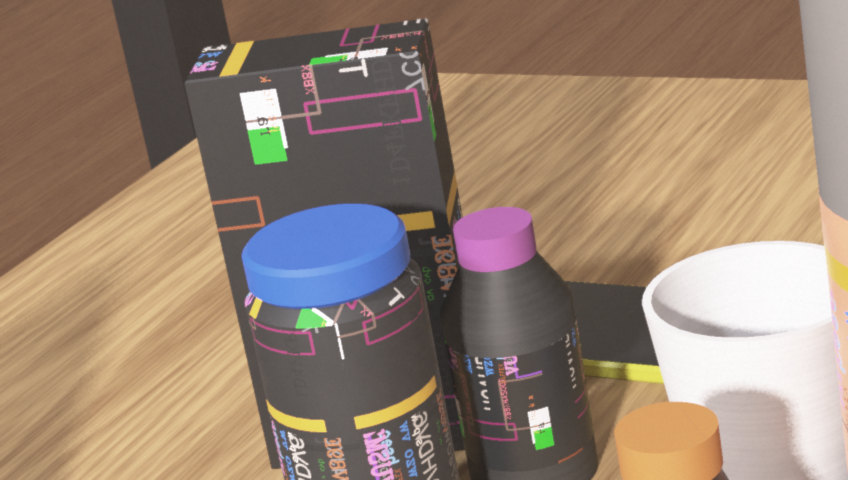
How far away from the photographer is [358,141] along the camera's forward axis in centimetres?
83.0

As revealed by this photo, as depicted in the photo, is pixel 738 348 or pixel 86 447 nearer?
pixel 738 348

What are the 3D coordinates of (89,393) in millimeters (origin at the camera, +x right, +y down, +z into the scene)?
(-153, 70, 990)

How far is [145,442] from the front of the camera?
36.85 inches

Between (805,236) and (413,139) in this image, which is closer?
(413,139)

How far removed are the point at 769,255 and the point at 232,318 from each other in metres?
0.340

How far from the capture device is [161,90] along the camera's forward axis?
2741 millimetres

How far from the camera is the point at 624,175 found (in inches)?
44.03

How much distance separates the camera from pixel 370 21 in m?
3.670

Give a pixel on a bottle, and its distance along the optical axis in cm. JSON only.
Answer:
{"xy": [515, 355], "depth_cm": 80.9}

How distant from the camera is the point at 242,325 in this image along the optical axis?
0.867 meters

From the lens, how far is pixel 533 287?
809mm

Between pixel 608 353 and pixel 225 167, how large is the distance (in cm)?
19.2

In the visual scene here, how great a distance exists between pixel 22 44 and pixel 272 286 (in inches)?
127.60

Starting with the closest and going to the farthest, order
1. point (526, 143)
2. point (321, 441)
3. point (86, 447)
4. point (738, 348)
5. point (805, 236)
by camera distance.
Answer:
point (738, 348)
point (321, 441)
point (86, 447)
point (805, 236)
point (526, 143)

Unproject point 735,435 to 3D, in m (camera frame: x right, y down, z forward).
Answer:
(0.106, 0.066, 0.734)

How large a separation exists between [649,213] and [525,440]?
0.271 m

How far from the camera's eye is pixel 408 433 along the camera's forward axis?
765 mm
